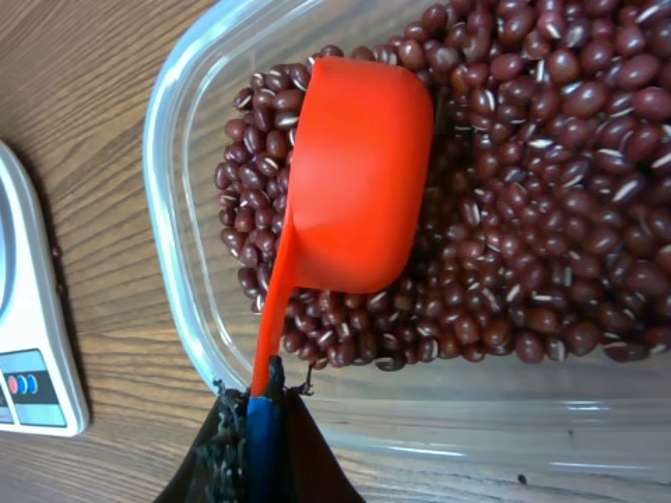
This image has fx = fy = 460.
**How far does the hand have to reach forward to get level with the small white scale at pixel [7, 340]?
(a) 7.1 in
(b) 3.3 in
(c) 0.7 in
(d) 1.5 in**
a

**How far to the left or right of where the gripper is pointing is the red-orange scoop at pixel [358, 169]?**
right 0.7 in

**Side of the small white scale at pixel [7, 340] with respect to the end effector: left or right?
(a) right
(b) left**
b

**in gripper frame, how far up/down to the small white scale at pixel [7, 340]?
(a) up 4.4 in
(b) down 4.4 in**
b

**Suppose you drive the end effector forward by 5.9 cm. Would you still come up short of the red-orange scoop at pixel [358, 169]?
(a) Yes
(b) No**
b

